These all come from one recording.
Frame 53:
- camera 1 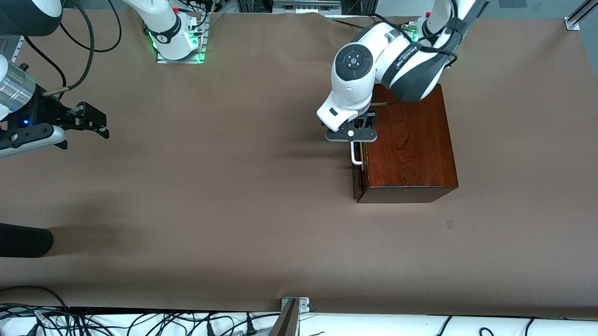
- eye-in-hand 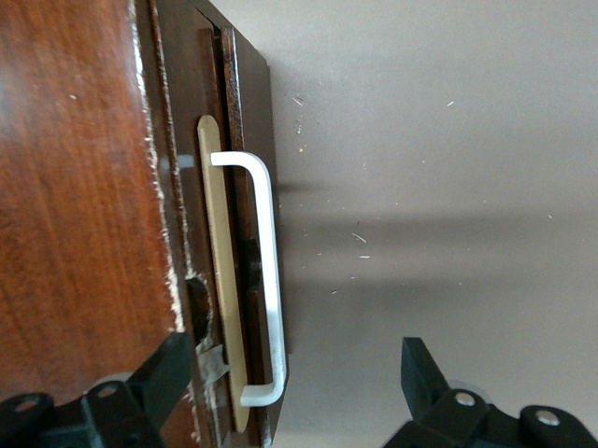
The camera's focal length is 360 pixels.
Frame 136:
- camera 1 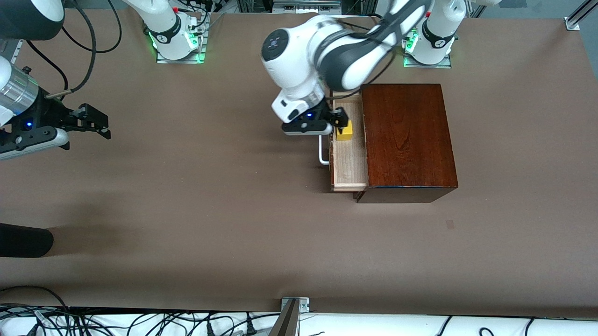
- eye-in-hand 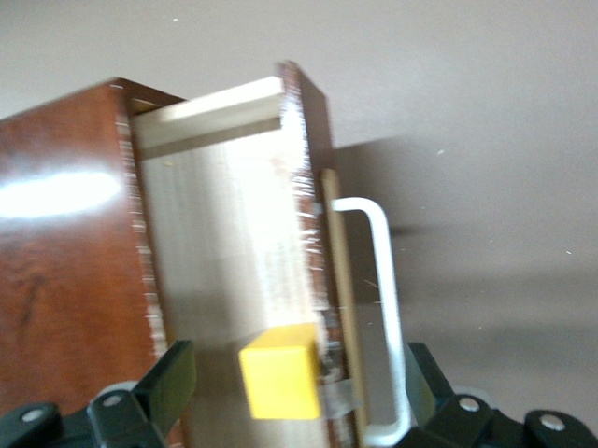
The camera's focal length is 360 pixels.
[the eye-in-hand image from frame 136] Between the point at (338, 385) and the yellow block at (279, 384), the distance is 37 mm.
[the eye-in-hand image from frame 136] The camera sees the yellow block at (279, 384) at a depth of 221 mm.
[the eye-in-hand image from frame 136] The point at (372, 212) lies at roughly 223 mm from the camera.
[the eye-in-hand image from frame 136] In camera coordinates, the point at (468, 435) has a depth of 90 mm.
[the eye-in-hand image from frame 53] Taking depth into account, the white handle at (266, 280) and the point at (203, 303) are 42 mm apart.
